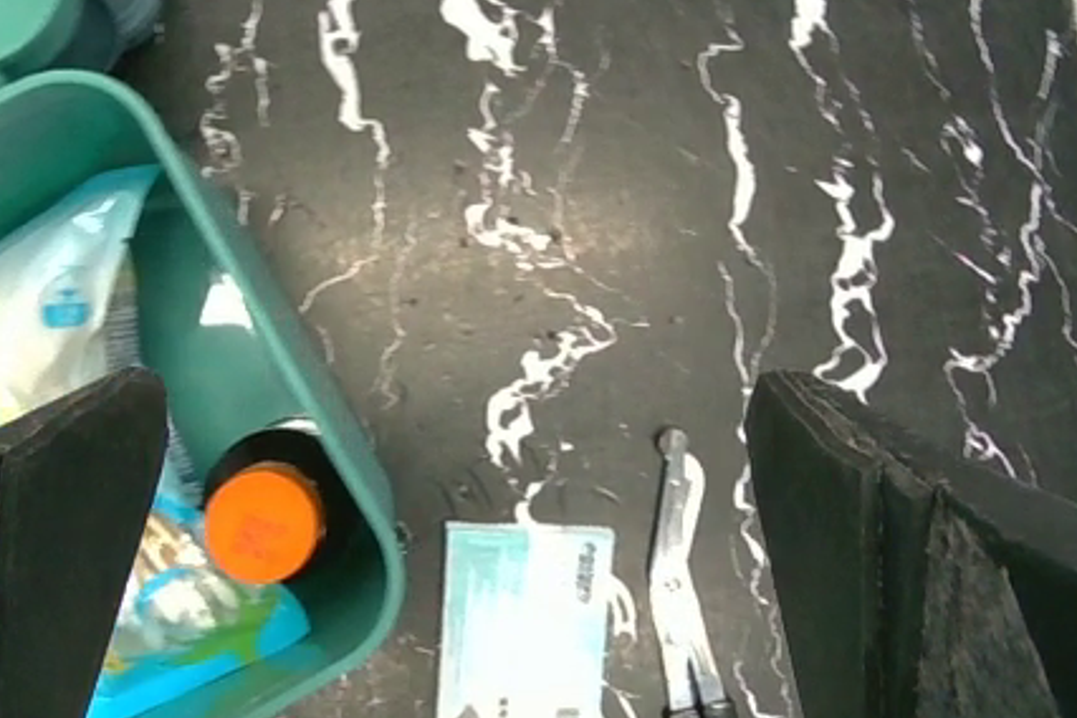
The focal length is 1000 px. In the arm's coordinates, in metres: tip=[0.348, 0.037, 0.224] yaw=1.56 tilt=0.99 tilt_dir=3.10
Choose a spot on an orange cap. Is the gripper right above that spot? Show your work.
Orange cap: at (264, 517)
Where the gripper would land: (446, 385)
Gap right in the image ~ -0.047 m
Gap up in the image ~ -0.033 m
Image right, in the arm's axes = (cos(yaw), sin(yaw)) = (cos(1.56), sin(1.56)) = (0.011, 1.000)
Image up, in the arm's axes = (-sin(yaw), cos(yaw)) = (-1.000, 0.011)
Move = gap right * image right + gap up * image up = -0.047 * (0.011, 1.000) + (-0.033) * (-1.000, 0.011) = (0.032, -0.047) m
Goal = tip + move = (0.348, 0.037) + (0.032, -0.047) = (0.380, -0.010) m
Length of the move = sqrt(0.032**2 + (-0.047)**2) = 0.057 m
Lined up (within 0.02 m)? 0.057 >= 0.02, so no
